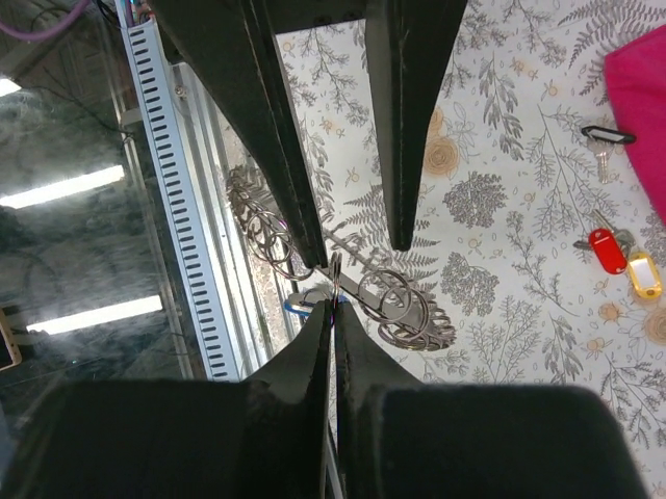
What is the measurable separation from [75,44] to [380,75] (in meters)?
0.527

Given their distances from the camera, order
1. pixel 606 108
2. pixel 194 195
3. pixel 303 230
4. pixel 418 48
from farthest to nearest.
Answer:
pixel 194 195 → pixel 606 108 → pixel 303 230 → pixel 418 48

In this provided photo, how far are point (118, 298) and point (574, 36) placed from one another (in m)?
0.578

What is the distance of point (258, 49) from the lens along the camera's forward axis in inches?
3.30

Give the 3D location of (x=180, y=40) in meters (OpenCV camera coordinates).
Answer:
(-0.031, -0.043, 0.081)

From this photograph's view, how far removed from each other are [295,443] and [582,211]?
1.465 ft

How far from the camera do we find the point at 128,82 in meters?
0.467

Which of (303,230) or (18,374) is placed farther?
(18,374)

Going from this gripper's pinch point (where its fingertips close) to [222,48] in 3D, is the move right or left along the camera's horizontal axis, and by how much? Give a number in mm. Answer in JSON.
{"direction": "left", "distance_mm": 23}

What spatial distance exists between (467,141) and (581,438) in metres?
0.427

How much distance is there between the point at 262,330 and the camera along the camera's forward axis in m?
0.473

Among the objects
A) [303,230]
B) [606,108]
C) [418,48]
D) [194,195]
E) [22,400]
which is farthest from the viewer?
[22,400]

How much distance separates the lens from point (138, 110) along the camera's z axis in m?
0.468

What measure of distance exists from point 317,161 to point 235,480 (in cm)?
43.2

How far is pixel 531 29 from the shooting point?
401 mm

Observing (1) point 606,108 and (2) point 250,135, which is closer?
(2) point 250,135

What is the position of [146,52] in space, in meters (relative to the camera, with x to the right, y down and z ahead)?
(-0.217, -0.230, 0.459)

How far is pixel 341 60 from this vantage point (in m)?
0.430

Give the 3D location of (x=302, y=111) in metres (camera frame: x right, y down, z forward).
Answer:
(-0.037, -0.155, 0.442)

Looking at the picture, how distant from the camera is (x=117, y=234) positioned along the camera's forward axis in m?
0.487

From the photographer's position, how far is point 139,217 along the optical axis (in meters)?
0.480

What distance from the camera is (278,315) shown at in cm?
46.9

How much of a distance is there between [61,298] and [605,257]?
2.050ft

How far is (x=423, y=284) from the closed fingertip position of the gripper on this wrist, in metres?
0.308

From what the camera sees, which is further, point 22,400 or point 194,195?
point 22,400

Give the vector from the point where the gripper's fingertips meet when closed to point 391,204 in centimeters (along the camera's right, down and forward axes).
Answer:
(1.6, -3.3, -3.3)

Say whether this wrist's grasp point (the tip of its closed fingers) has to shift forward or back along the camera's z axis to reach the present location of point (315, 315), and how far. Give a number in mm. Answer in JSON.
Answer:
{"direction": "back", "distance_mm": 27}
